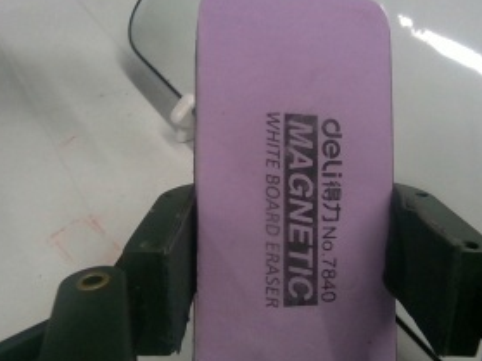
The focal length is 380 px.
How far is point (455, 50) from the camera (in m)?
0.170
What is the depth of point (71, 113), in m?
0.286
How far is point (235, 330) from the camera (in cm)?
8.9
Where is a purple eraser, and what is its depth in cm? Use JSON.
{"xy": [296, 341], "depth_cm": 9.2}
